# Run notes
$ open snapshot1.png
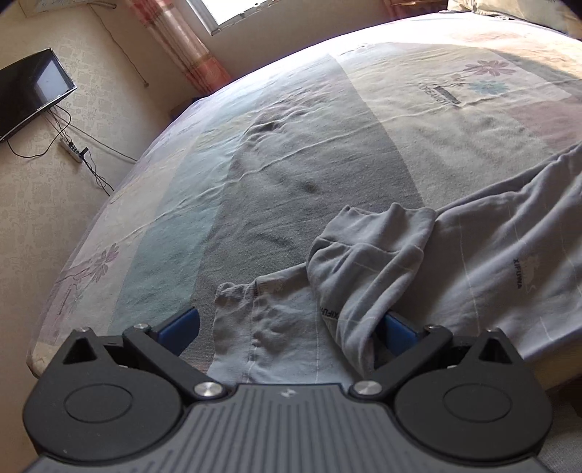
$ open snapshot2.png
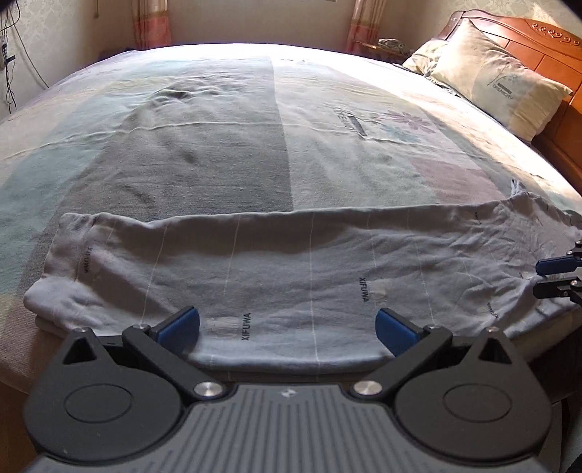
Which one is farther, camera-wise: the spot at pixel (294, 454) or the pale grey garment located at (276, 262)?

pale grey garment located at (276, 262)

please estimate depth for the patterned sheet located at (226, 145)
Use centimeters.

28.6

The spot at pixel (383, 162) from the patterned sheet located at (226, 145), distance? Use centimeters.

19.1

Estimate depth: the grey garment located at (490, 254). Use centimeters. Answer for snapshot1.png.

14.9

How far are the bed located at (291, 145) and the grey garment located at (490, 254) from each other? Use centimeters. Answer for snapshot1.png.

30.6

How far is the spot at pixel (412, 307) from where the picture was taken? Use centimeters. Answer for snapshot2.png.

17.2

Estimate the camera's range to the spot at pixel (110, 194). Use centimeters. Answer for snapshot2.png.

21.7

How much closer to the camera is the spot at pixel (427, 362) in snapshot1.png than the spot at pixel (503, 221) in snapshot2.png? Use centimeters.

18.6

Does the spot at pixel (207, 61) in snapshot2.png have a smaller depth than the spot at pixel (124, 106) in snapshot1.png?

yes

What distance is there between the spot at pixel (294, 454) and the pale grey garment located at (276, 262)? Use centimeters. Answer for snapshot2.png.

14.8

